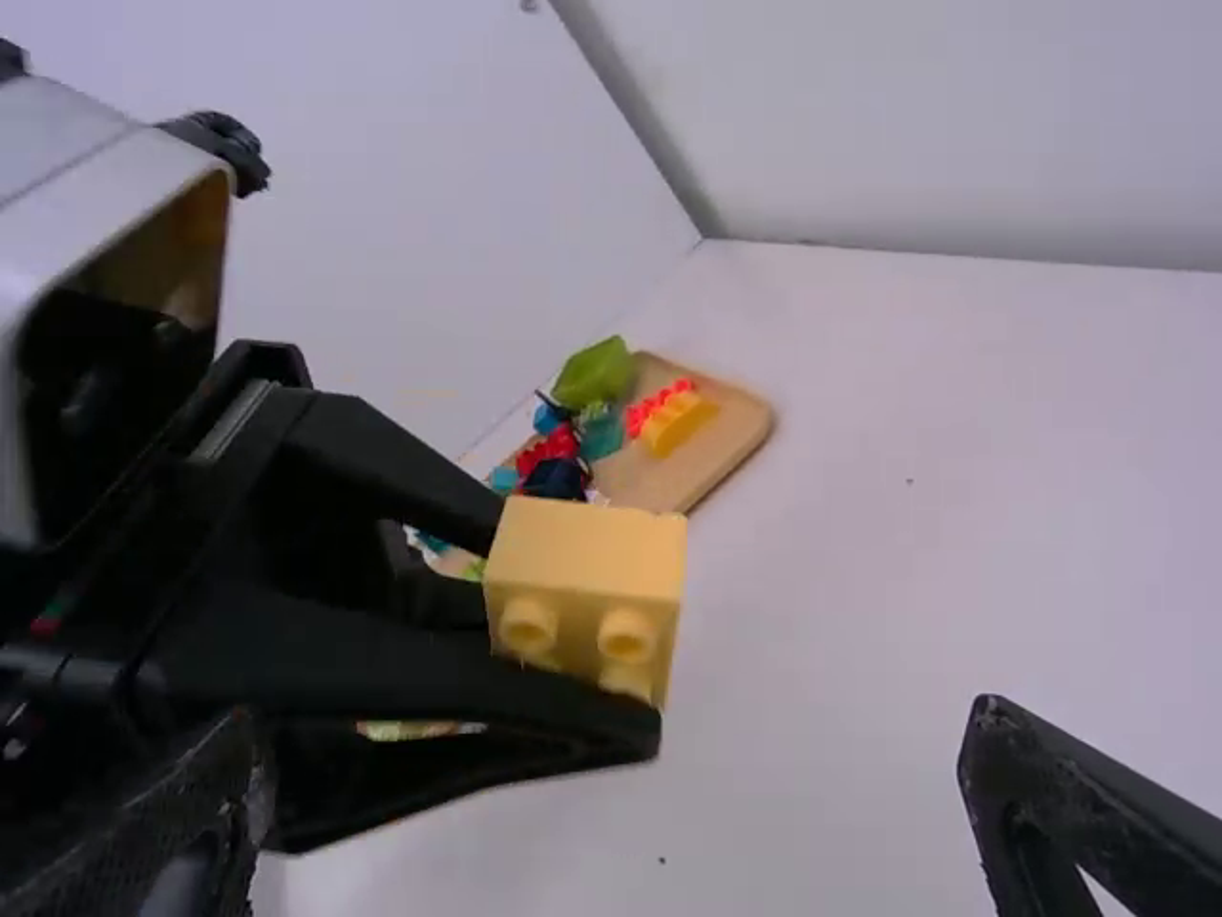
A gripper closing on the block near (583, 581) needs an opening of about 3.1 cm.
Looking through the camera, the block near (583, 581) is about 12.0 cm away.
